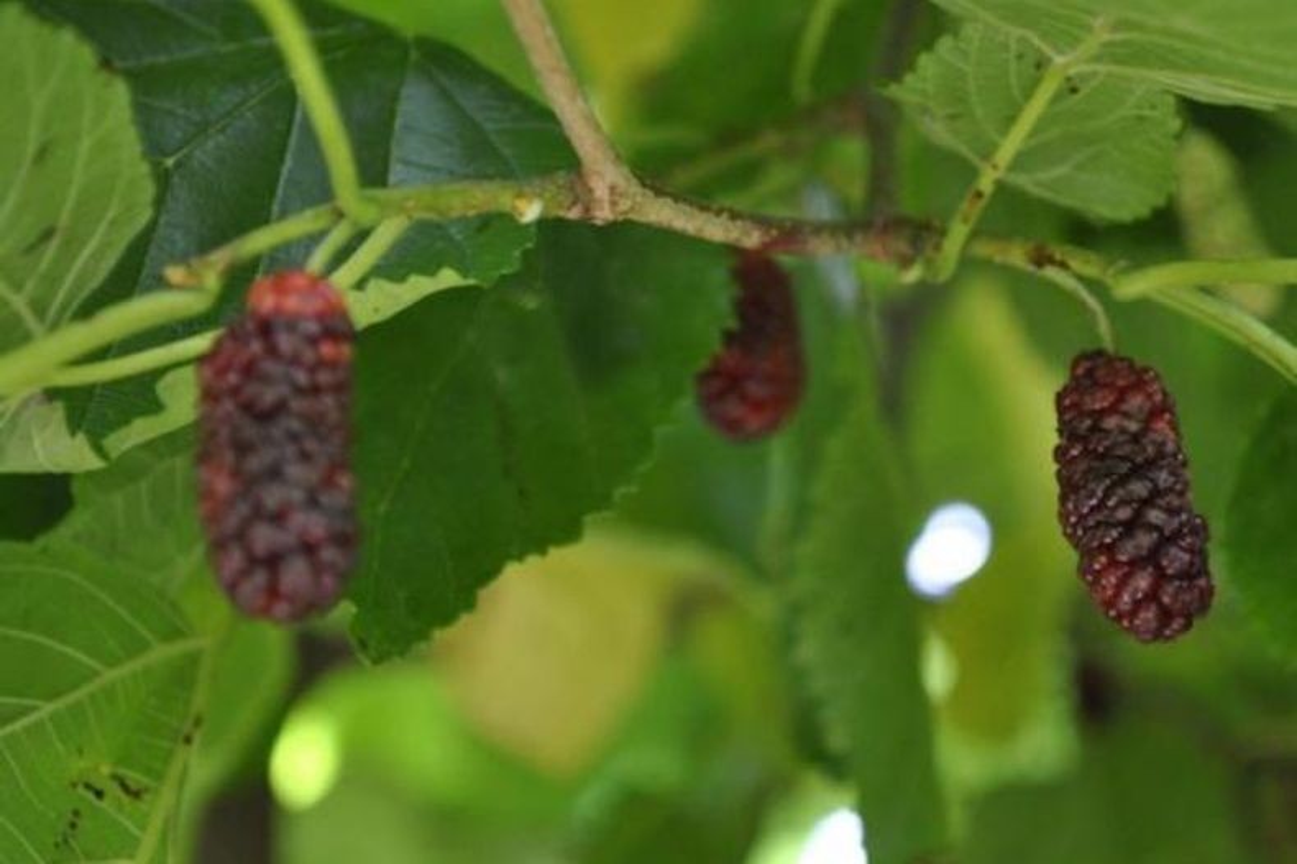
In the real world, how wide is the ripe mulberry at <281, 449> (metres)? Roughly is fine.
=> The ripe mulberry at <281, 449>: about 0.01 m.
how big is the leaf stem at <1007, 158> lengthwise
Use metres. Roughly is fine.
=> Probably 0.03 m.
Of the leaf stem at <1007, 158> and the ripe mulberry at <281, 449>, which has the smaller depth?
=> the ripe mulberry
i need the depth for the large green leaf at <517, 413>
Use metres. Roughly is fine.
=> The depth is 0.39 m.
